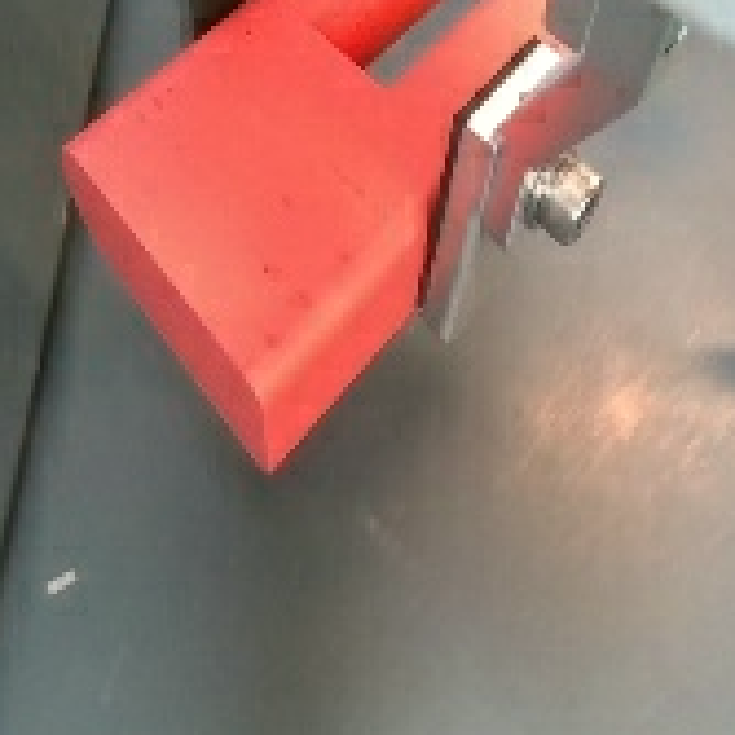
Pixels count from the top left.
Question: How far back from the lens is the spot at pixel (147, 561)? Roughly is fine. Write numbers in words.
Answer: Sixteen centimetres

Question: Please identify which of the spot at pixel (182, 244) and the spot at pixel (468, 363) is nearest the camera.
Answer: The spot at pixel (182, 244)

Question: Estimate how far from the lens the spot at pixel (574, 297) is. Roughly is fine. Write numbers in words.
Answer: Twenty-one centimetres

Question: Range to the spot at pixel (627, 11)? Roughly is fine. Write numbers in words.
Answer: Ten centimetres

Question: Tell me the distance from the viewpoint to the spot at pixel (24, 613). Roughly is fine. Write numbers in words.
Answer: Sixteen centimetres

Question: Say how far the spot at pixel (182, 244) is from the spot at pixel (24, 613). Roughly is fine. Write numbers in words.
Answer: Eight centimetres

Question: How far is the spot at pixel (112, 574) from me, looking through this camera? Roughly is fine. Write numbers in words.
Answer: Sixteen centimetres

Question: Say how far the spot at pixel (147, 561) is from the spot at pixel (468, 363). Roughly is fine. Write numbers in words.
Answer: Nine centimetres

